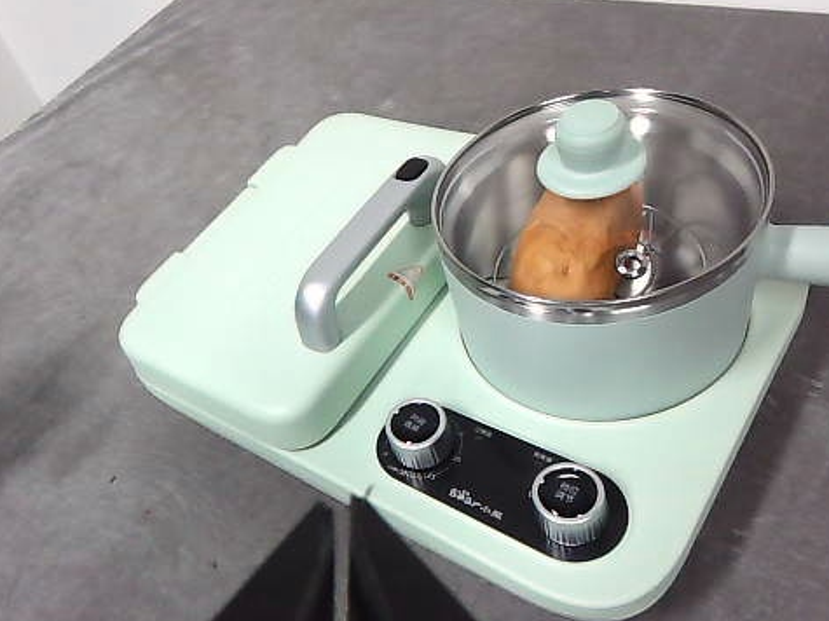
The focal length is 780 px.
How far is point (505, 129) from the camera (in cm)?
43.1
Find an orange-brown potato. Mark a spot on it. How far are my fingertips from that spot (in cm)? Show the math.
Where the fingertips would meet: pixel (343, 528), depth: about 12.3 cm
Orange-brown potato: pixel (573, 238), depth: about 38.0 cm
Ahead = object depth - fingertip depth = 38.0 - 12.3 = 25.7 cm
Right of the fingertips: about 11.3 cm
Down from the fingertips: about -7.9 cm
Total distance = sqrt(ahead^2 + right^2 + down^2) = sqrt(25.7^2 + 11.3^2 + (-7.9)^2) = 29.2 cm
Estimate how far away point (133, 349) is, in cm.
49.0
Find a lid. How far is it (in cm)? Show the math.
Position in the image: (704, 185)
Opposite edges: (581, 95), (628, 317)
Apparent span = sqrt((628 - 581)^2 + (317 - 95)^2) = 227 px
Physical span: about 10.6 cm
Distance from the camera = focal length * physical span / apparent span = 780 * 10.6 / 227 = 36.4 cm
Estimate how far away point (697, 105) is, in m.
0.398
